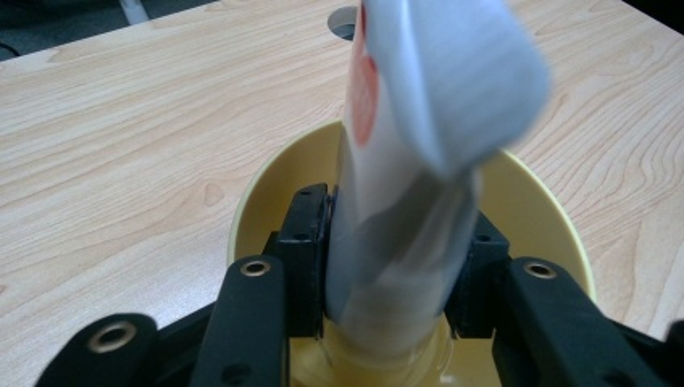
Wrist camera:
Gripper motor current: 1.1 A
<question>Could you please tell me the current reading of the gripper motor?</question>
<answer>1.1 A</answer>
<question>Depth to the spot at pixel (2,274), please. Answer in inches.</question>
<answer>Close to 6.8in.</answer>
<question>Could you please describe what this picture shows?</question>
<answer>A black gripper holds a mostly white, wrapped item over a round yellow container on a wooden-looking table.</answer>
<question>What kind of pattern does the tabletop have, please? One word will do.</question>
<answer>Woodgrain</answer>
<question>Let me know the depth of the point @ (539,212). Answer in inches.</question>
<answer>Looks like 3.1in.</answer>
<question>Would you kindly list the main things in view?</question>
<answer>Gripper, white wrapped item, yellow container, table</answer>
